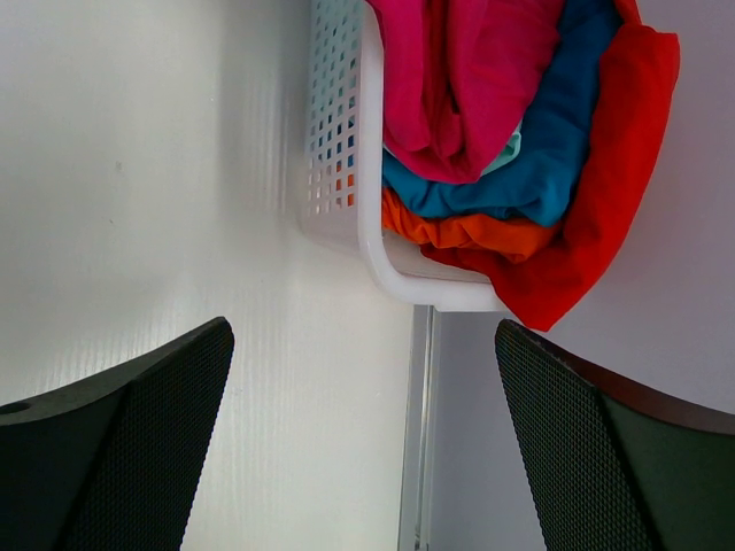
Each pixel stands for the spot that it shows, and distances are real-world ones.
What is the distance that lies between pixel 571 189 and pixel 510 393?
17.9 centimetres

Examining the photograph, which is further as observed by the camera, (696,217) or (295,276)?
(696,217)

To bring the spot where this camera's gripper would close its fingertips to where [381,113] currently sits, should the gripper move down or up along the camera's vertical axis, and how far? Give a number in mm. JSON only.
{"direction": "up", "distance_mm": 94}

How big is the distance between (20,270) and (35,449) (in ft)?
0.588

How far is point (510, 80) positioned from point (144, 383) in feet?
0.902

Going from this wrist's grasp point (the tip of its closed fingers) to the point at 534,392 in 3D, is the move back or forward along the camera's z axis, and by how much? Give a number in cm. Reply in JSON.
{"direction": "back", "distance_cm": 3.1}

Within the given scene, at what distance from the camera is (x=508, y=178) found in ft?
0.956

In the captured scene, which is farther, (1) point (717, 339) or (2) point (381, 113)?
(1) point (717, 339)

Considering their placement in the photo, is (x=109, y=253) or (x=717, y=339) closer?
(x=109, y=253)

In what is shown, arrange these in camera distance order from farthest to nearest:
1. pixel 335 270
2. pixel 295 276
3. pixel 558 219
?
pixel 335 270
pixel 295 276
pixel 558 219

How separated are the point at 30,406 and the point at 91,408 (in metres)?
0.011

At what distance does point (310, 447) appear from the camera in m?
0.316

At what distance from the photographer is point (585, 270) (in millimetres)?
264

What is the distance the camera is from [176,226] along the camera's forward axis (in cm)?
25.0

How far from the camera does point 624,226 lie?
266 millimetres

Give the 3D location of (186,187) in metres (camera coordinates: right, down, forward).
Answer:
(-0.103, -0.049, 0.254)

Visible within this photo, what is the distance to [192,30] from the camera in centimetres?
25.4

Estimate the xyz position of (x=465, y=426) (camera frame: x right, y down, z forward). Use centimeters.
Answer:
(9.9, 15.5, 45.9)

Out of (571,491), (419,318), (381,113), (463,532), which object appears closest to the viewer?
(571,491)

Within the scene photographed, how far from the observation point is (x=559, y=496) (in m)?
0.103

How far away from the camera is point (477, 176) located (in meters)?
0.290

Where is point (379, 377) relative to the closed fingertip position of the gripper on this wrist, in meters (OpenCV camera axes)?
(0.011, 0.064, 0.213)

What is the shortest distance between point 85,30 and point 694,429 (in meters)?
0.281

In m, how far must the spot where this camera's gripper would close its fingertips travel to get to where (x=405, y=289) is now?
0.081

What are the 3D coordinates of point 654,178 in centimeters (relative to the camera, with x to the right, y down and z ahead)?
(22.7, -7.7, 35.5)

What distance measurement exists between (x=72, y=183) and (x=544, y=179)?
0.259m

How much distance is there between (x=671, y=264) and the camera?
34.3 centimetres
